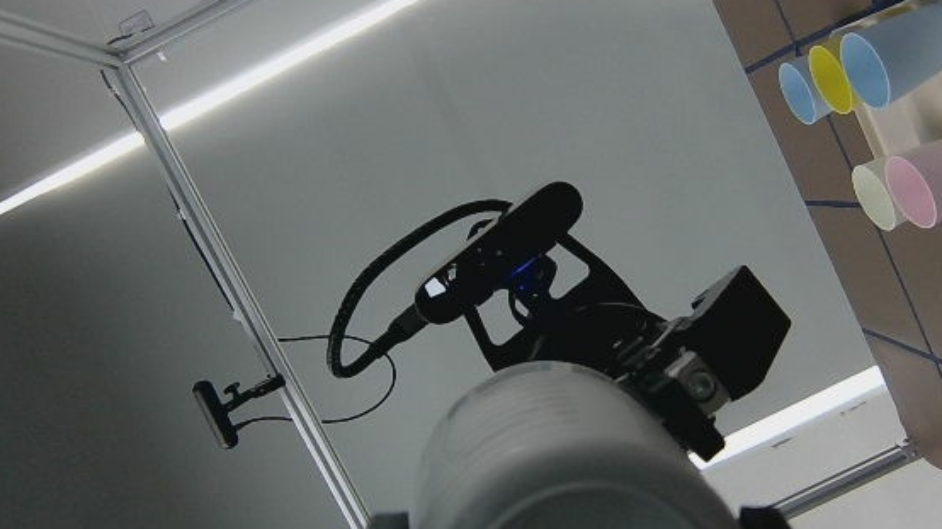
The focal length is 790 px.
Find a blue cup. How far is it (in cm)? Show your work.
Location: (891, 56)
Edge pixels: (891, 18), (918, 86)
Size in the image = sqrt((918 - 891)**2 + (86 - 18)**2) = 73 px
Real size ~ 6.6 cm
Depth = focal length * real size / size in the image = 790 * 6.6 / 73 = 71.4 cm
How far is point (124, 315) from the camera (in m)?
2.595
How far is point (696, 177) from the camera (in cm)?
259.1
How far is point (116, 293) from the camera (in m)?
2.586
